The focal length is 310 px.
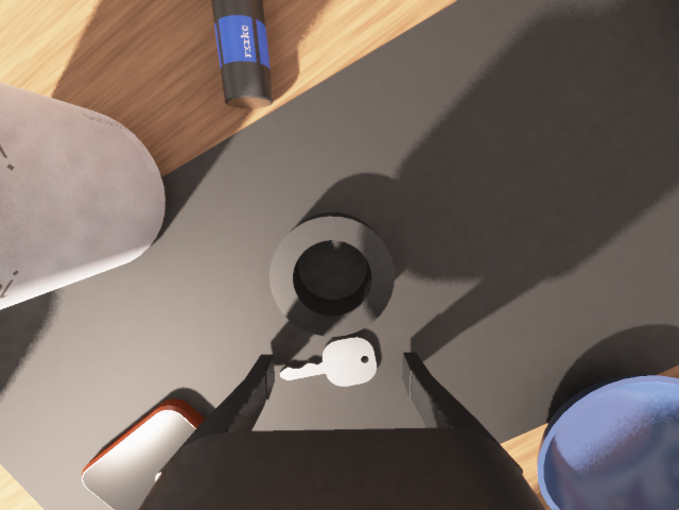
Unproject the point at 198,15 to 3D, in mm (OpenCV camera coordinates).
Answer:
(-55, -94, 121)

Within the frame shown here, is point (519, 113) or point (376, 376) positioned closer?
point (519, 113)

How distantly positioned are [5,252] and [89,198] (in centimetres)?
2.6

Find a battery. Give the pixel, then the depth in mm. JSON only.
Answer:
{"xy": [243, 52], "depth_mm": 108}

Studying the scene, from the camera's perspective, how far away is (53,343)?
0.150m

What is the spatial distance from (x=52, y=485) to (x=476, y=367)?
0.237 m

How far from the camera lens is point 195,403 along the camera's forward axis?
0.158 m

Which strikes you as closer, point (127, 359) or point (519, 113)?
point (519, 113)

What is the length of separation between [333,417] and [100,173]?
0.479 ft

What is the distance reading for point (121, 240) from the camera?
0.110 meters

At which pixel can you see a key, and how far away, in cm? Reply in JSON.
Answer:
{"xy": [340, 362], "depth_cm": 15.0}

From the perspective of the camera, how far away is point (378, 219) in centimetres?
13.9

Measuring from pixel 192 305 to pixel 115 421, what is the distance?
7.9cm

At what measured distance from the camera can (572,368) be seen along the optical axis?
15.6 cm

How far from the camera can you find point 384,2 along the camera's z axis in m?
0.121

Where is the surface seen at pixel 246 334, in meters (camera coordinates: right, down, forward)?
(-0.045, 0.038, 0.150)

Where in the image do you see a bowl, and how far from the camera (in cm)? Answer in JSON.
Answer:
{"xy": [613, 447], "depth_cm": 16.2}

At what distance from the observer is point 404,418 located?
0.530 ft

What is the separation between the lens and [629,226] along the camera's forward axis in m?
0.141
